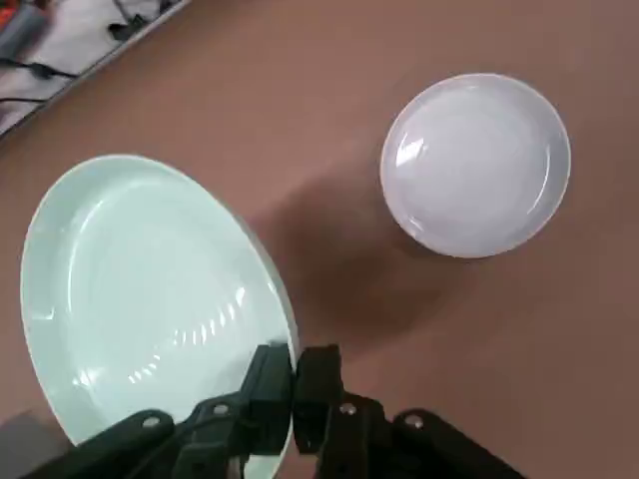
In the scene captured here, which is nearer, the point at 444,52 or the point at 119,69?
the point at 444,52

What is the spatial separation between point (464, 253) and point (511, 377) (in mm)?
149

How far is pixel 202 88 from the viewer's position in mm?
441

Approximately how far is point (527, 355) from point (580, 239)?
0.134m

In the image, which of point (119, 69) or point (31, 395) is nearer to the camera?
point (119, 69)

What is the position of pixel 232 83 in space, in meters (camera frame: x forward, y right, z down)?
(0.435, -0.102, -0.182)

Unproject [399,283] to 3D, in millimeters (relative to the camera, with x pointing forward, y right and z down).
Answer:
(428, 85, 45)

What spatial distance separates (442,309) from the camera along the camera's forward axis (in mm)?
423

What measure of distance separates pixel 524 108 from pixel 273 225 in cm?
28.8

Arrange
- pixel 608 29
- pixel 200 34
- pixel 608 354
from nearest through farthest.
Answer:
pixel 608 29 → pixel 608 354 → pixel 200 34

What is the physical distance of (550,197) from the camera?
382mm

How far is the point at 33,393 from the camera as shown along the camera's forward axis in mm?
537

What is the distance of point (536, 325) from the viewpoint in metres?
0.408

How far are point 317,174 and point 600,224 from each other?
0.967 ft

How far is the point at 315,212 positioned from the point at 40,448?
1.677ft

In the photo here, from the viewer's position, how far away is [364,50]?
1.330 feet

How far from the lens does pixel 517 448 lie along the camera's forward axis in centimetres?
42.7

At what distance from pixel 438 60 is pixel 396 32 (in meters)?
0.052

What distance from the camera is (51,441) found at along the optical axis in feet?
1.778

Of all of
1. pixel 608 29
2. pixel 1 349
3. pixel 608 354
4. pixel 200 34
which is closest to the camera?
pixel 608 29

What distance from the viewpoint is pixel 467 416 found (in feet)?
1.418

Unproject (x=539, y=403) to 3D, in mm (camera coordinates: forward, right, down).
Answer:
(417, 236, 174)

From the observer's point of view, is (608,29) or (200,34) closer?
(608,29)
